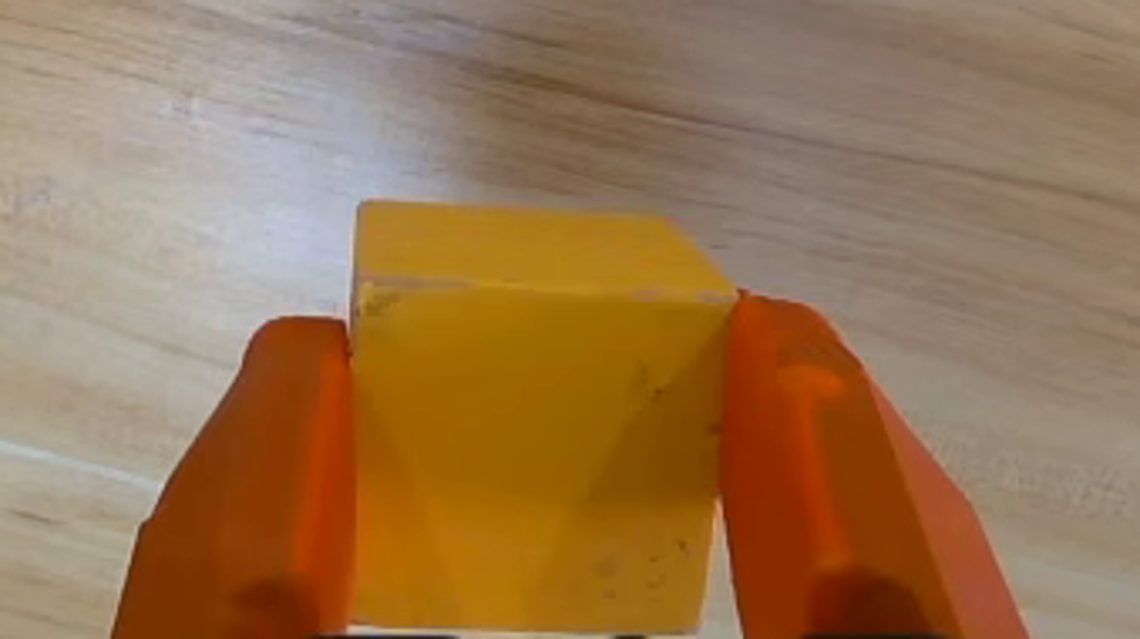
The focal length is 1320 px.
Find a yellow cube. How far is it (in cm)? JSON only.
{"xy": [536, 348], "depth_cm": 13.7}
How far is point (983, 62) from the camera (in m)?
0.233
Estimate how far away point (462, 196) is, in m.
0.244
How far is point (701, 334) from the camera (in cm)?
13.8
